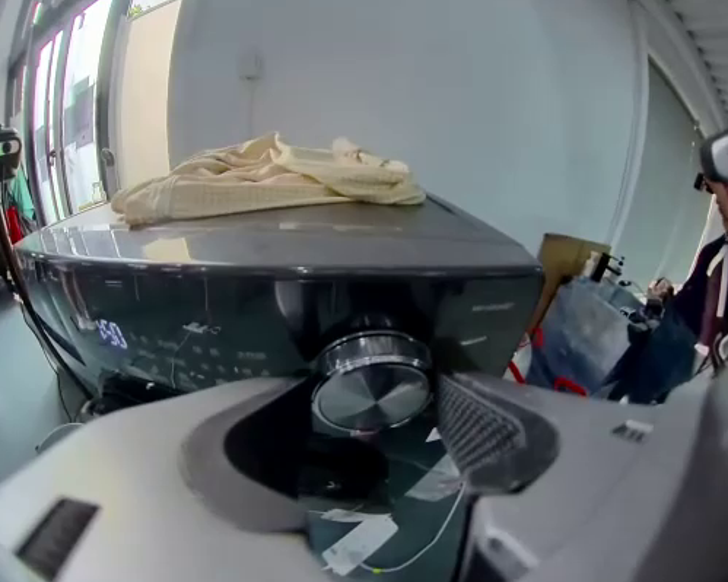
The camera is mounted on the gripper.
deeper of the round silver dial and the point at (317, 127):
point at (317, 127)
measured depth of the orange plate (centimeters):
No orange plate in this image.
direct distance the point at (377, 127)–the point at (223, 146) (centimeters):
57.8
